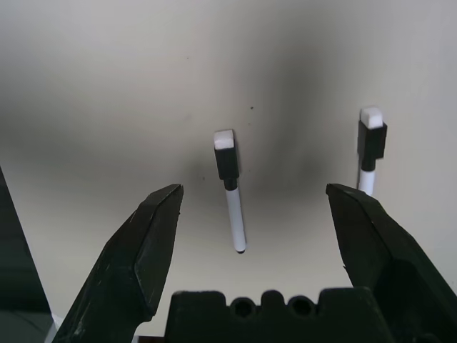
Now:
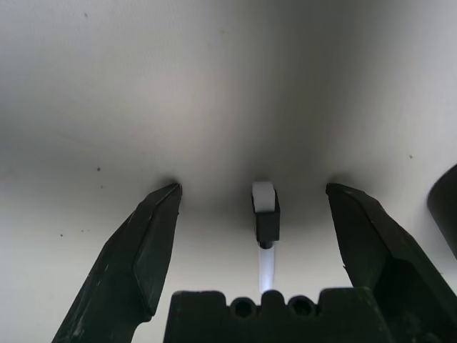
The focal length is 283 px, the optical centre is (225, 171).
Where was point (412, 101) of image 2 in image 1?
out of view
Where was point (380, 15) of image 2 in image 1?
out of view
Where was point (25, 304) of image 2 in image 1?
hidden
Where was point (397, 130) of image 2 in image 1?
out of view
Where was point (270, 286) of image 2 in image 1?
hidden
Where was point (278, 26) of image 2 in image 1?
out of view
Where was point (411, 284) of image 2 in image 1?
on the gripper
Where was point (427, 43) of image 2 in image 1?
out of view
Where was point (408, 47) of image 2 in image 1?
out of view
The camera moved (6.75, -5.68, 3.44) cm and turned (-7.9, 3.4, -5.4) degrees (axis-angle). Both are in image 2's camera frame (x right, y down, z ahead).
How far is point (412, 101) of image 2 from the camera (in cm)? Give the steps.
In image 1: out of view, so can't triangulate
Estimated depth ≈ 9.3 cm
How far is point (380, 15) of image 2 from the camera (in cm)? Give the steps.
In image 1: out of view, so can't triangulate
Estimated depth ≈ 7.6 cm
